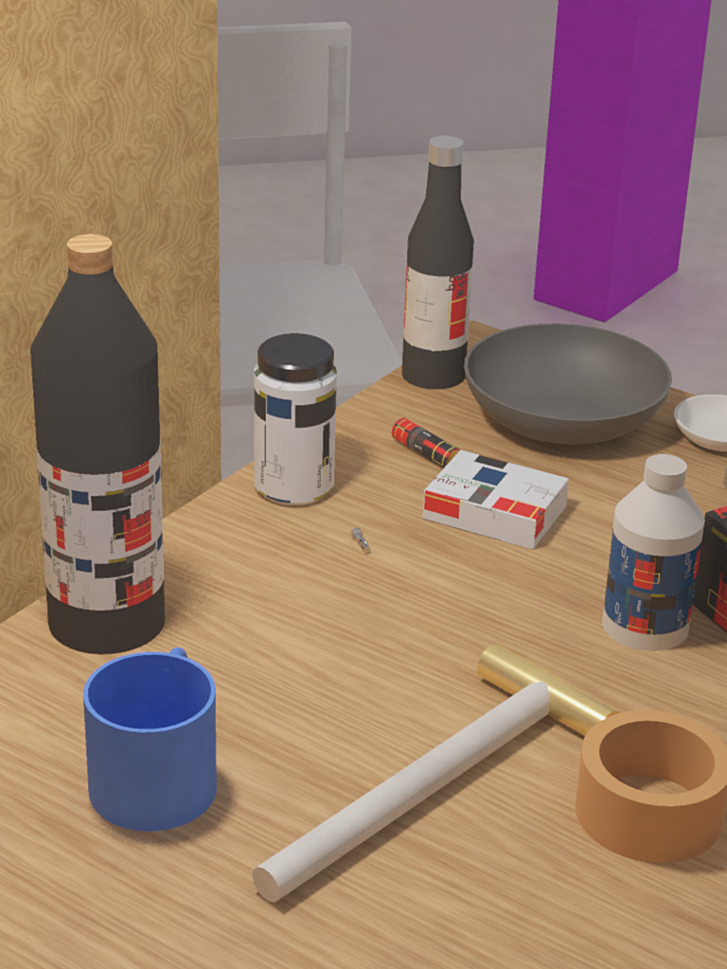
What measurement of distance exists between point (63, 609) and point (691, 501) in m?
0.467

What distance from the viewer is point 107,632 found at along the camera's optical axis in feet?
4.706

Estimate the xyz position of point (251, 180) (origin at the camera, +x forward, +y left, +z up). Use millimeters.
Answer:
(4614, 265, 718)

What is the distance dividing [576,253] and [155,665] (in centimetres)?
279.9

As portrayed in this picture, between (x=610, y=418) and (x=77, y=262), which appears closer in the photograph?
(x=77, y=262)

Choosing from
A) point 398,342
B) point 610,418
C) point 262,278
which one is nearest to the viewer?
point 610,418

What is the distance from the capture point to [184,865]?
125.4 cm

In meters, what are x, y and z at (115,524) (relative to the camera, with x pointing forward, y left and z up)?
(1.388, 0.176, -0.029)

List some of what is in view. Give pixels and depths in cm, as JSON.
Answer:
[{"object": "jar", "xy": [294, 418], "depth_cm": 158.1}]

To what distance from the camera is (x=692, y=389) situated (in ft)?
12.424

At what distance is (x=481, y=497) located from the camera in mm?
1596

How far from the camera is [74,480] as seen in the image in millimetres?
1368

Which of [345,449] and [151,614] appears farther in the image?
[345,449]

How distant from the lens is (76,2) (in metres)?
1.806

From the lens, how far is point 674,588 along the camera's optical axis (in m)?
1.442

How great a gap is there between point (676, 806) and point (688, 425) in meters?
0.578

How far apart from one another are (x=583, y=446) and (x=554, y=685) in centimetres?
39.2

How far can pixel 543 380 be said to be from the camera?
1.814m
